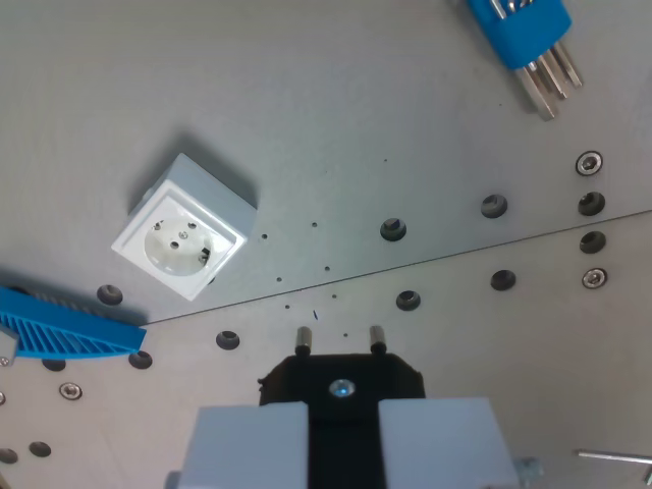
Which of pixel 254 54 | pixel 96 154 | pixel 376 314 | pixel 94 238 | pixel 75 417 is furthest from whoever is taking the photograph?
pixel 75 417

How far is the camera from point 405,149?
0.404m

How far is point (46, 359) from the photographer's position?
18.77 inches

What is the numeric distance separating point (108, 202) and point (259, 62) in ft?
0.453

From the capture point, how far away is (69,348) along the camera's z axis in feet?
1.431

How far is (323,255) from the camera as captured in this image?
17.26 inches

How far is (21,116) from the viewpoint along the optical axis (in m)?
0.391

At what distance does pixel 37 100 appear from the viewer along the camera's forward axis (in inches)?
15.21

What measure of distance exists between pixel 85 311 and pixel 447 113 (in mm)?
290

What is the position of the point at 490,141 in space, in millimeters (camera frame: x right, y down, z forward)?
(103, -69, 403)

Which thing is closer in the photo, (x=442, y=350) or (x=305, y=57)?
(x=305, y=57)

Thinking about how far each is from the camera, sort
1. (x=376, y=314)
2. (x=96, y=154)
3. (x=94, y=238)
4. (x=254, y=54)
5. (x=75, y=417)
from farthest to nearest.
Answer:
(x=75, y=417), (x=376, y=314), (x=94, y=238), (x=96, y=154), (x=254, y=54)

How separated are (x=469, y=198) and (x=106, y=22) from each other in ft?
0.817

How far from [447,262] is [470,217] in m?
0.037

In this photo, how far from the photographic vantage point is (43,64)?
0.377 metres

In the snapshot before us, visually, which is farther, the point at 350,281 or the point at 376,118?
the point at 350,281

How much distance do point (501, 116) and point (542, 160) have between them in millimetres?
42

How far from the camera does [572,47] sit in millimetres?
379

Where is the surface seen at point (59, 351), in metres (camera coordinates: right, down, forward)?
(-0.186, 0.071, 0.435)

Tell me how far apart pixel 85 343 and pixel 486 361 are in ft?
0.963

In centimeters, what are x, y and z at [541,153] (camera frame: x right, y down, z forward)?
(13.7, -6.2, 40.9)

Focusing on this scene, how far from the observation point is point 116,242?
380mm
